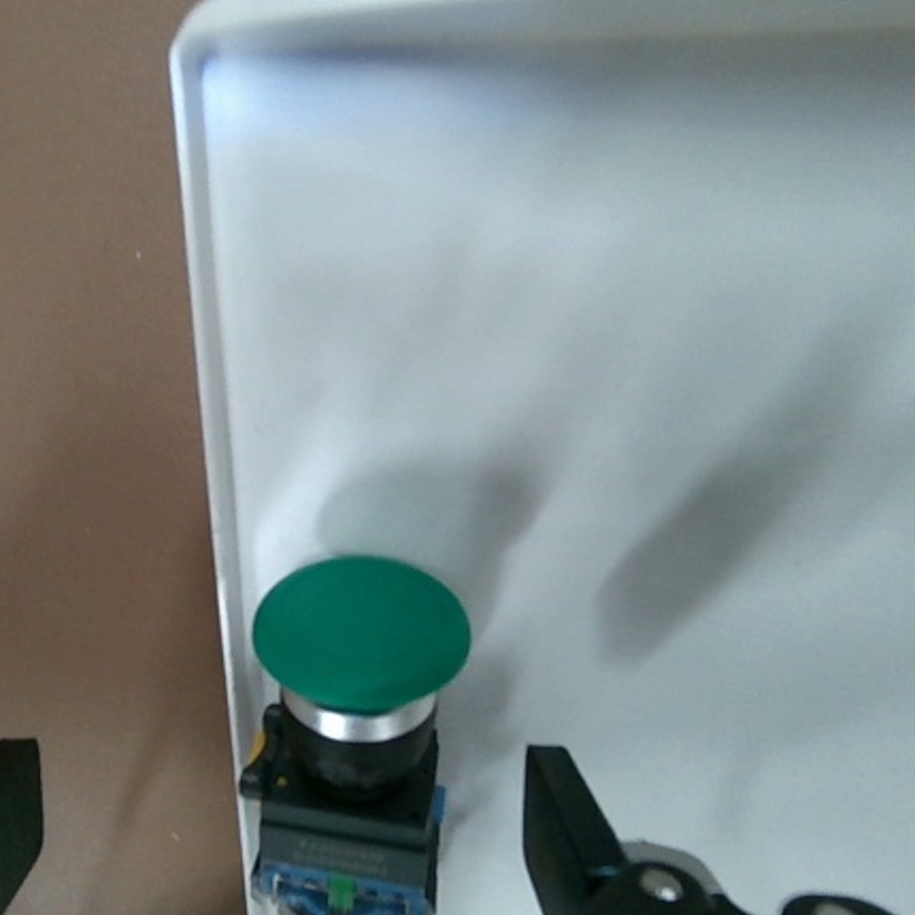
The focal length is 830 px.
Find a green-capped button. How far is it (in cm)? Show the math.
Location: (360, 633)
Opposite edges: (254, 635), (469, 635)
Size in the image = 469 − 254 = 215 px
Physical size ≈ 5.1 cm
Distance = focal length × physical size ÷ size in the image = 830 × 5.1 ÷ 215 = 19.7 cm
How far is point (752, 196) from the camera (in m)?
0.188
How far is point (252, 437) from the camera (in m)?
0.229
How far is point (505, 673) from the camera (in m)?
0.244
